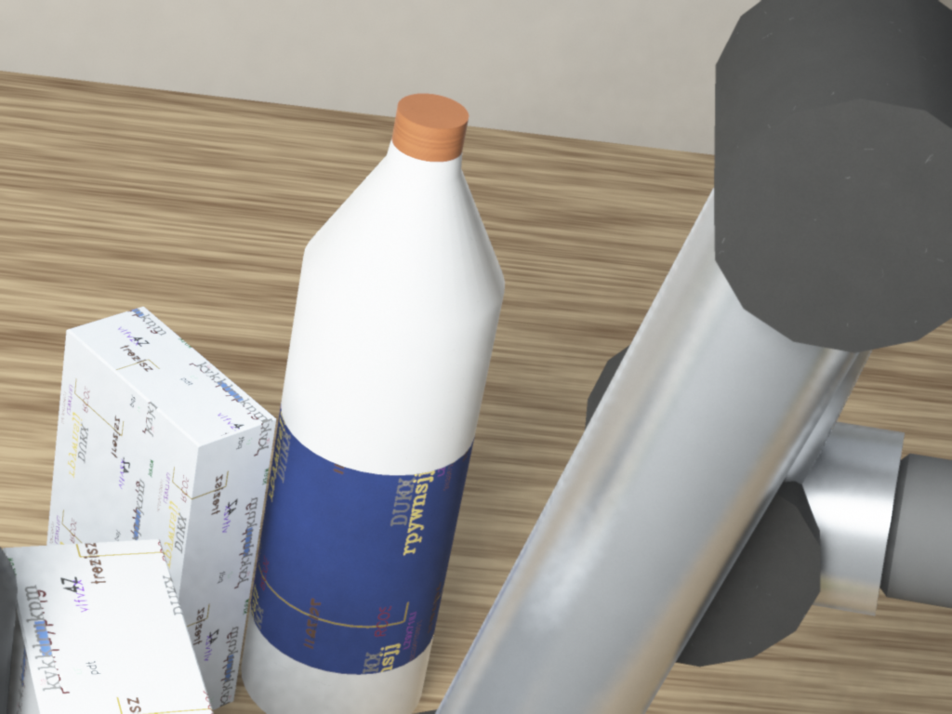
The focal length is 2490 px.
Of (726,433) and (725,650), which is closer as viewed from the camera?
(726,433)

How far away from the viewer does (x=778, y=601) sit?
88.0cm

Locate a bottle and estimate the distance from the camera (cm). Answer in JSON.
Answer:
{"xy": [375, 431], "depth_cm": 107.0}

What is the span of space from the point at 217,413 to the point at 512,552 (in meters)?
0.274

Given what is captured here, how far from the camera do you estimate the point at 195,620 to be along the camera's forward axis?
1122mm

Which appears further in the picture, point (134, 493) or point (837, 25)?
point (134, 493)

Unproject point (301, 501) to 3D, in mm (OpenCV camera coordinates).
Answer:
(-77, 64, 1104)

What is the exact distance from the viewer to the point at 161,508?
109.6 centimetres

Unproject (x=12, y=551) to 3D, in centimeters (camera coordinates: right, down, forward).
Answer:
(-17.0, 7.1, 91.6)

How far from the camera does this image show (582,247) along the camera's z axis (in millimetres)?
1582

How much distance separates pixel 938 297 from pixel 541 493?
613mm

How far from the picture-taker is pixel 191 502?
1.076 metres

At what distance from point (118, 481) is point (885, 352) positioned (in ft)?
1.943

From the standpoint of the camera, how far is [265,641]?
1.157 m

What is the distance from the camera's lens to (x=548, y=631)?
86.6cm

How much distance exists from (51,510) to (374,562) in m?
0.166

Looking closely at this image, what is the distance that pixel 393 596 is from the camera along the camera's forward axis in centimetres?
112.5

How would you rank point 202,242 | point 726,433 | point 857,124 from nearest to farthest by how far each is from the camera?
point 857,124 < point 726,433 < point 202,242
